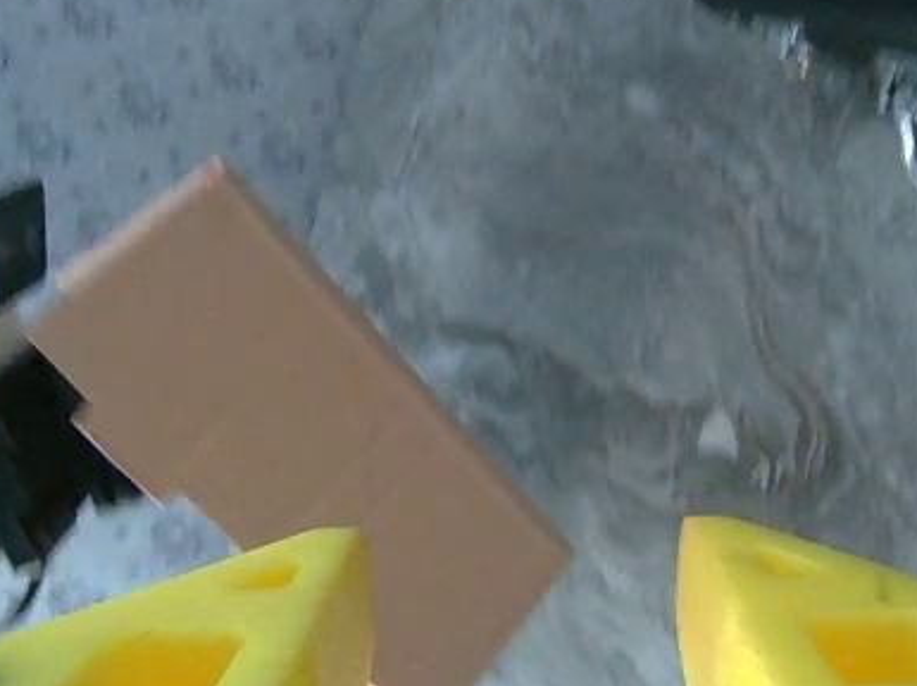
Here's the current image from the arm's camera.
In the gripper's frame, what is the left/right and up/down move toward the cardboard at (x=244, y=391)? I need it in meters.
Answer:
Go 0.047 meters left and 0.022 meters down.
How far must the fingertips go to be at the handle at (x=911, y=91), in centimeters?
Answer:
24.9 centimeters.
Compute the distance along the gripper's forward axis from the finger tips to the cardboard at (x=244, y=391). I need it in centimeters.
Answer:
Around 6.0 centimeters forward.
